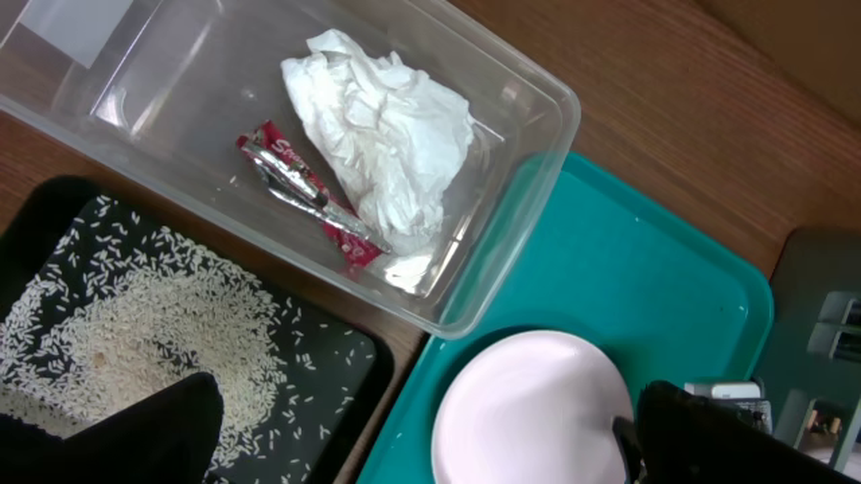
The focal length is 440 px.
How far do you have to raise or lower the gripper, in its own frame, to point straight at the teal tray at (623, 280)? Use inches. down 5.5
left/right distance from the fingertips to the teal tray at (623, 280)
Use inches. right 7.0
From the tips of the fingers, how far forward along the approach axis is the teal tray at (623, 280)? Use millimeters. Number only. 281
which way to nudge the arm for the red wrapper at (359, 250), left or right left
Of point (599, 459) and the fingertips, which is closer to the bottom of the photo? point (599, 459)
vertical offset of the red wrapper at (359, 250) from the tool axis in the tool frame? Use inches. down 3.3
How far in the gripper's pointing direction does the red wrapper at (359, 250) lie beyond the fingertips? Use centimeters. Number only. 23.2
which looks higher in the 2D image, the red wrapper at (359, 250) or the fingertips the red wrapper at (359, 250)
